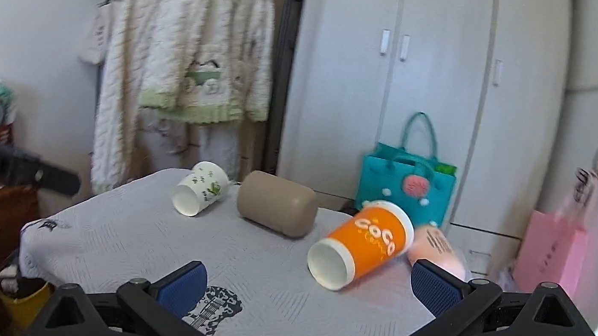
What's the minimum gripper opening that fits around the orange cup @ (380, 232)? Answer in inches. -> Approximately 2.6 inches
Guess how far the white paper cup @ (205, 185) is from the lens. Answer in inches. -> Approximately 18.5 inches
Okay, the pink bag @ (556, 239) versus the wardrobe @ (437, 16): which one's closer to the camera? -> The pink bag
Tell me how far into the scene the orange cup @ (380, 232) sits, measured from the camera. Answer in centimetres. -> Approximately 38.5 centimetres
